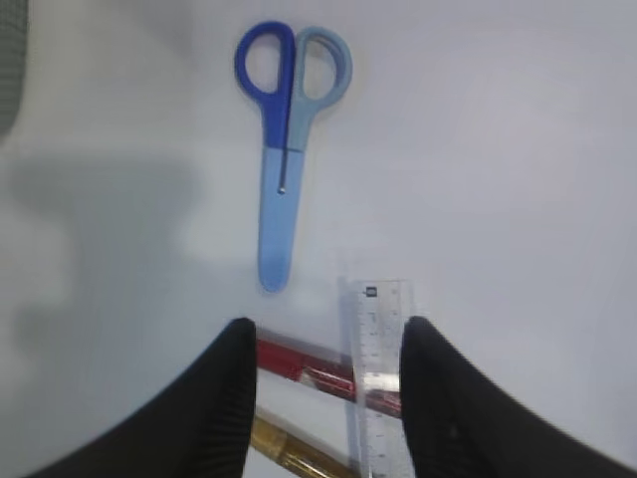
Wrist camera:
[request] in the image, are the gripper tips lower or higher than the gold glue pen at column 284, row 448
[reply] The gripper tips are higher in the image.
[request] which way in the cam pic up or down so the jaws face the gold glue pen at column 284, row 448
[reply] Down.
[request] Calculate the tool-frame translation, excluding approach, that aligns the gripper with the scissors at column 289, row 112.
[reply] You'd move 0.017m to the left and 0.040m up.
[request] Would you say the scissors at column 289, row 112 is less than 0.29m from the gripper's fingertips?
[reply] Yes
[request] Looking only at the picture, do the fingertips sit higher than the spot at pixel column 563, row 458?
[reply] Yes.
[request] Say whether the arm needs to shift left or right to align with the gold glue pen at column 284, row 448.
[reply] Left, judging by the image.
